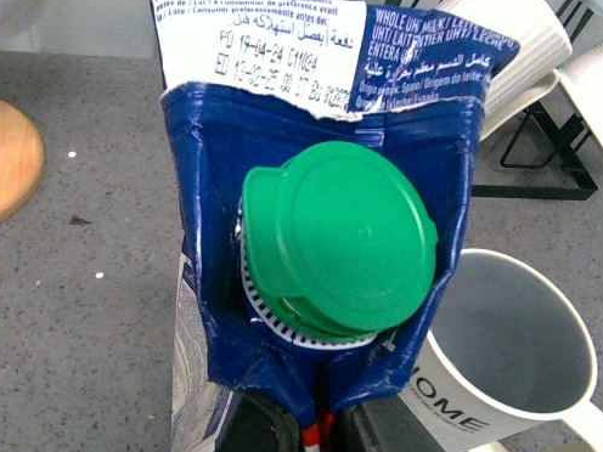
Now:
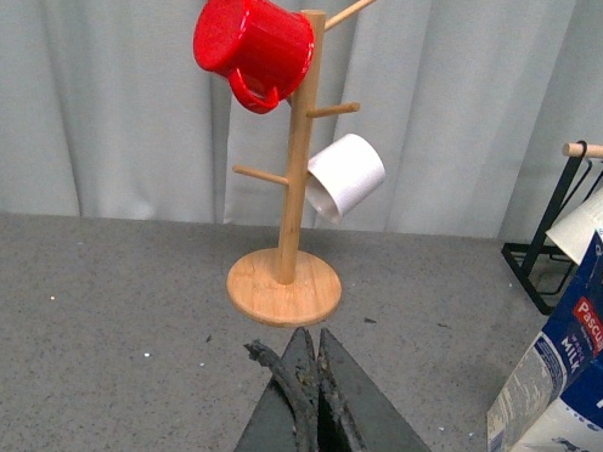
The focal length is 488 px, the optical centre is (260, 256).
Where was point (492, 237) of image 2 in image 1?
hidden
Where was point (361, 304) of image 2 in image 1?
[75, 190]
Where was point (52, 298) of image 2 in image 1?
out of view
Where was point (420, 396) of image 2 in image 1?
[127, 359]
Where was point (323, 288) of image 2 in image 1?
[4, 166]
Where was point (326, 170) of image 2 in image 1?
out of view
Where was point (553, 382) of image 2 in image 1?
hidden
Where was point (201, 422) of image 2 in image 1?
out of view
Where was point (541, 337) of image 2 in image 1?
hidden
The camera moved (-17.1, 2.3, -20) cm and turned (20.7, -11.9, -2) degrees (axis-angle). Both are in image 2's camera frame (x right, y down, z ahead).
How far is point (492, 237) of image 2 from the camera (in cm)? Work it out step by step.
Match in image 1: hidden, so can't triangulate
Estimated depth ≈ 70.0 cm
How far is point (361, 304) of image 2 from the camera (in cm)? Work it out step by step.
Match in image 1: (75, 190)
Lens distortion: small
Without the rotation = (75, 190) rotated by (-20.7, 11.9, 2) degrees = (182, 363)
Shift in x = 182 − 361 = -179 px
Pixels from centre = 182 − 260 = -78 px
Depth = (focal length × move right − pixels from centre × move ahead) / shift = (488 × (-17.1) − (-78) × (-20)) / (-179) = (-8344.8 − 1560) / (-179) = -9904.8 / (-179) = 55.3 cm
